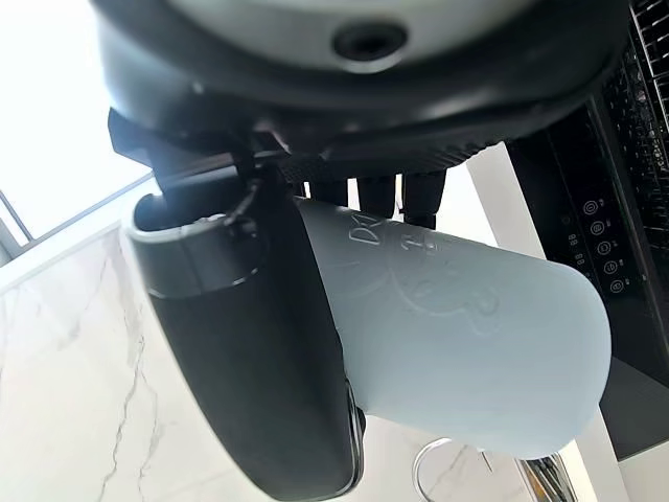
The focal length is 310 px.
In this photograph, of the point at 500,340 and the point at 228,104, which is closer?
the point at 228,104

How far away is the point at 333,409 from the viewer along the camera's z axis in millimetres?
70

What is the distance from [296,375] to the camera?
6.3cm

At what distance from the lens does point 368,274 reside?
0.088 m

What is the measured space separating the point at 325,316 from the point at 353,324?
1.7 centimetres

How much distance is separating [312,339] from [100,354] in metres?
1.040

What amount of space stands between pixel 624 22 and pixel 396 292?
0.067m

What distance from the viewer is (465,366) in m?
0.086

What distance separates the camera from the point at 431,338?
3.37 inches

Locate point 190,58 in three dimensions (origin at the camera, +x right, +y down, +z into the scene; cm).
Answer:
(-1.9, -2.8, 4.2)

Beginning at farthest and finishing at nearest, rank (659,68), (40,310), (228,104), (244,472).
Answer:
(40,310), (659,68), (244,472), (228,104)

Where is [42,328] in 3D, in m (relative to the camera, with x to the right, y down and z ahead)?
(-0.784, 0.175, 0.842)

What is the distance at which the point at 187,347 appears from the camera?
57mm

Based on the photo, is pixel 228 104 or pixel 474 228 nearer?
pixel 228 104

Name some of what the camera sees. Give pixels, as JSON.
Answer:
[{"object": "cup", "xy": [469, 336]}]

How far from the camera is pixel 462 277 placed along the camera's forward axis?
0.088 metres

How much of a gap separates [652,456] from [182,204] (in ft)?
1.935

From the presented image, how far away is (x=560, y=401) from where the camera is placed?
0.086 meters
